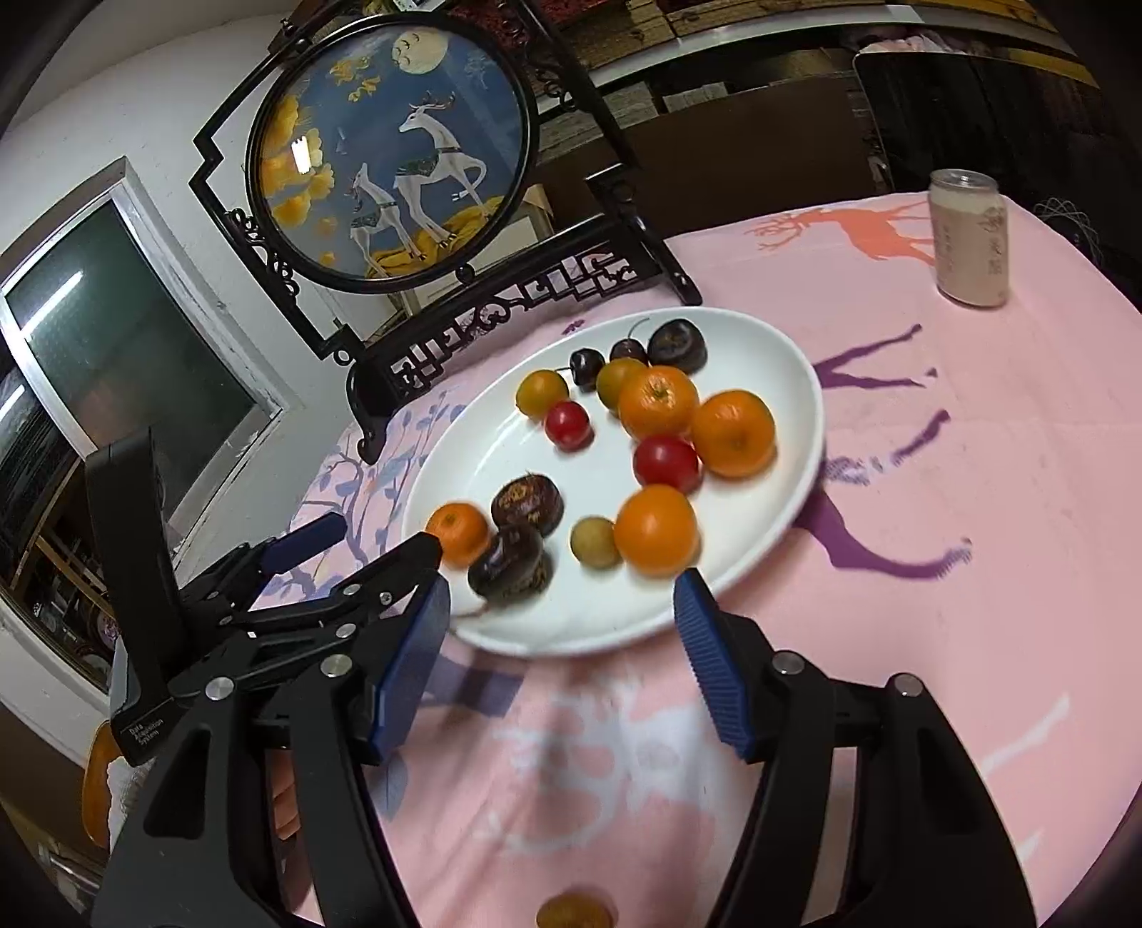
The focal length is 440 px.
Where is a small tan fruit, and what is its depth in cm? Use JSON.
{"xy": [594, 543], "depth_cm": 19.5}
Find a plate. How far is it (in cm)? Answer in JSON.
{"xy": [607, 607], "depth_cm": 19.0}
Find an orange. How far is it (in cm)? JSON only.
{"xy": [459, 532], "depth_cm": 23.7}
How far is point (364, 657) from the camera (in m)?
0.08
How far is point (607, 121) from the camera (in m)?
0.31
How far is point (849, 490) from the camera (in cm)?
17.3
